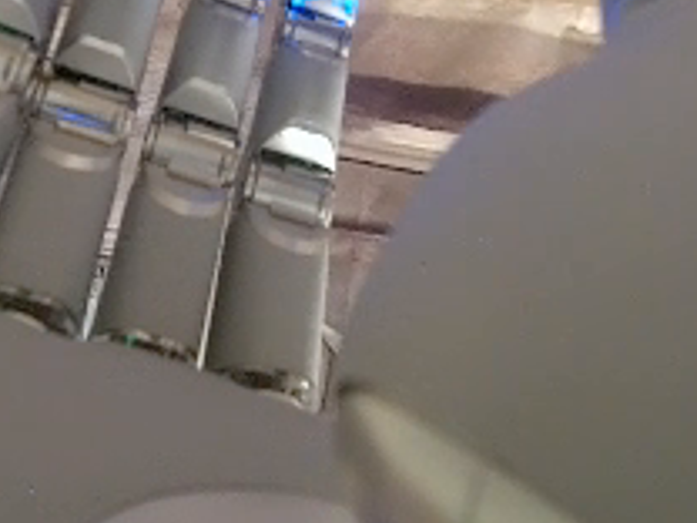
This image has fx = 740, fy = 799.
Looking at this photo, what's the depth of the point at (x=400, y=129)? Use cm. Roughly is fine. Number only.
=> 60
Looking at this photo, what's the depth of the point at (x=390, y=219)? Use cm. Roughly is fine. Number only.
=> 60
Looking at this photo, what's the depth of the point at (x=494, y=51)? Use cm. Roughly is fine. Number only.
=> 62
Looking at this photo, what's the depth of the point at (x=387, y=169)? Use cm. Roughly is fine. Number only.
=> 60
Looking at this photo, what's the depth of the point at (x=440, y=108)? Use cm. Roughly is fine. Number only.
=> 60
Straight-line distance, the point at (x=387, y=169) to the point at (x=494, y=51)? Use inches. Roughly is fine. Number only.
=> 5
